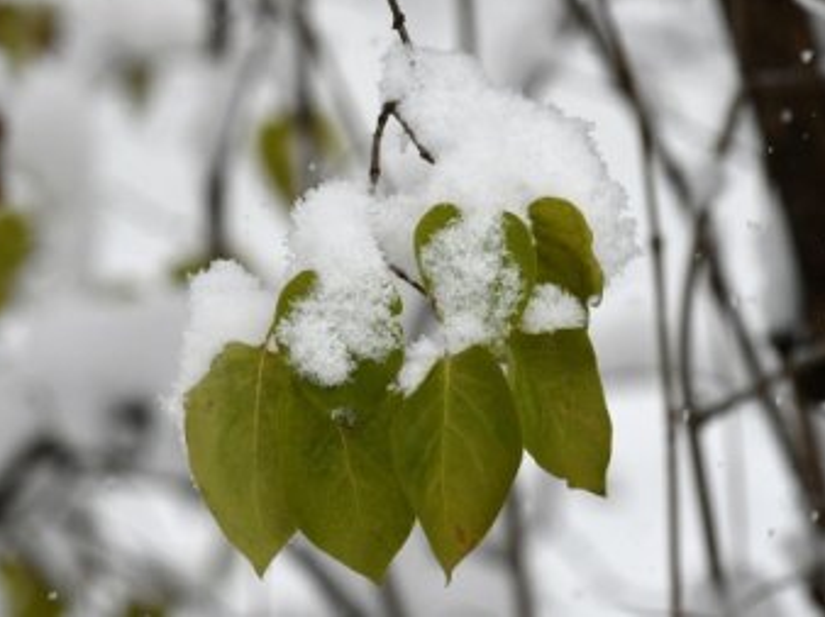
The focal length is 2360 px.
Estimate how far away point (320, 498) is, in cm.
58.2
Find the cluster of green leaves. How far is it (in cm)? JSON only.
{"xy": [406, 437], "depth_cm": 57.6}
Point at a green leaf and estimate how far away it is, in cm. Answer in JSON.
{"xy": [457, 452], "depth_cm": 57.0}
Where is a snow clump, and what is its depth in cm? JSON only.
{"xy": [340, 286], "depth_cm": 58.9}
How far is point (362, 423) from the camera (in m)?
0.587
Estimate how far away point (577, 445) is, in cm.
57.9
